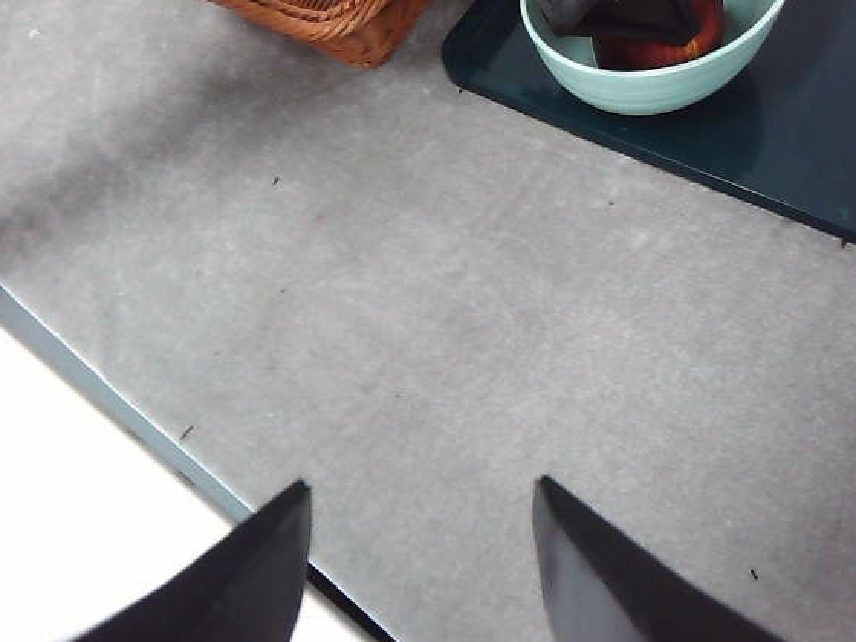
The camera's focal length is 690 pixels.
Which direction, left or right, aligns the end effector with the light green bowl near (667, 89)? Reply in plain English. Right, I think.
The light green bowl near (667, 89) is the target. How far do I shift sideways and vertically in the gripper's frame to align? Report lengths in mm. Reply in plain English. The alignment correction needed for the light green bowl near (667, 89) in gripper coordinates is 109 millimetres right and 63 millimetres up.
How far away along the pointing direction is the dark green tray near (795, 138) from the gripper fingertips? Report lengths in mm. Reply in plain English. 234 millimetres in the pointing direction.
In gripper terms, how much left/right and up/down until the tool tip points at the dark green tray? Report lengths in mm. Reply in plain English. The offset is 177 millimetres right and 41 millimetres up.
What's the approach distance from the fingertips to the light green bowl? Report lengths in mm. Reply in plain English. Something like 220 millimetres.
